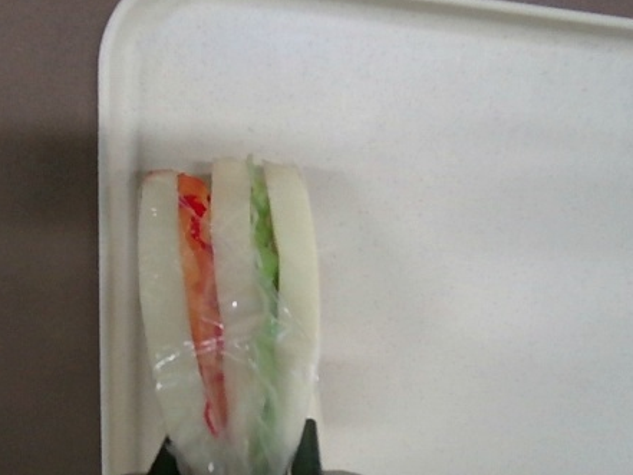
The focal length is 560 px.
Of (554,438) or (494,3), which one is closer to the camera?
(494,3)

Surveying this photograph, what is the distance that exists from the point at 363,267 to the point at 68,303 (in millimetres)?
108

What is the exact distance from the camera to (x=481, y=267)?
0.702ft

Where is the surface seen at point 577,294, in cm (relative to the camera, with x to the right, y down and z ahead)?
(10.5, 2.3, 22.1)

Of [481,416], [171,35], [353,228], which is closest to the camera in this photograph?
[171,35]

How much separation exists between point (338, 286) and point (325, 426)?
59 mm

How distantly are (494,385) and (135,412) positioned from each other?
0.143m

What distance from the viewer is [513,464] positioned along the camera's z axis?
0.769 ft

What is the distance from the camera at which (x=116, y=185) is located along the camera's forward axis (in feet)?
0.621

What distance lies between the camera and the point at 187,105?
7.38 inches

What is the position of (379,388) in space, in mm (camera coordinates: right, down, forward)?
(25, 60, 219)

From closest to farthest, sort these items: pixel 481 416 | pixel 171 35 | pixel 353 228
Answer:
pixel 171 35 < pixel 353 228 < pixel 481 416

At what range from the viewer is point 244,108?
191 mm

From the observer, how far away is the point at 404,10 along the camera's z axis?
192 millimetres

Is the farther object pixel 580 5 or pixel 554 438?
pixel 554 438

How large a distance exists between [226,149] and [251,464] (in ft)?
0.357

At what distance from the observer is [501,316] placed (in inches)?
8.63

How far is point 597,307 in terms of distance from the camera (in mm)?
223

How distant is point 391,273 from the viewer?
0.687 ft

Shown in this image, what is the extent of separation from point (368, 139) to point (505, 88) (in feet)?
0.174

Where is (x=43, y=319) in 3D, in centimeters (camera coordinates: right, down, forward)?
(-9.8, 3.0, 20.0)

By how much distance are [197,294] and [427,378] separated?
0.385 ft

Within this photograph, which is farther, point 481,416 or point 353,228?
point 481,416
